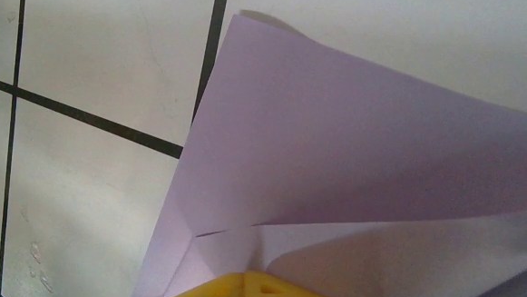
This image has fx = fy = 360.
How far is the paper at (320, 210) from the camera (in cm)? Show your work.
True size ≈ 7.8 cm
Opposite edges: (179, 161), (510, 277)
Apparent size = √((510 − 179)² + (277 − 161)²) = 351 px
Distance = focal length × true size ÷ apparent size = 360 × 7.8 ÷ 351 = 8.0 cm
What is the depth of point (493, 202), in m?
0.063
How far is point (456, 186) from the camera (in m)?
0.066
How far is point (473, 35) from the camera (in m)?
0.065
